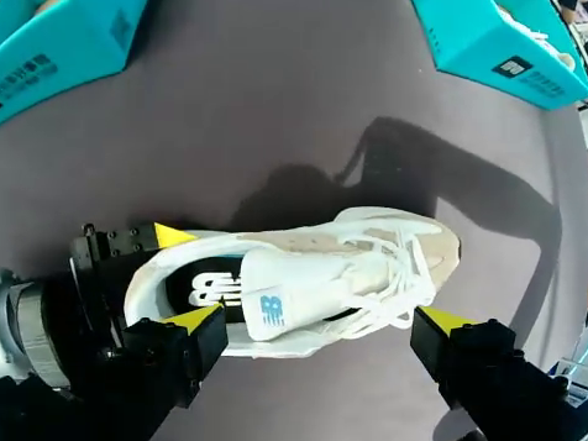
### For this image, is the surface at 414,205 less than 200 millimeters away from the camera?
Nope

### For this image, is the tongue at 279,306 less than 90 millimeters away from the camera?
Nope

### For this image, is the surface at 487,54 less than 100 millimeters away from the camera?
Nope

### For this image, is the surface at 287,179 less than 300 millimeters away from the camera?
Yep

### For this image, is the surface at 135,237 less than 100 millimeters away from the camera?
Nope

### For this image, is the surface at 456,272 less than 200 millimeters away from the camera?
Nope

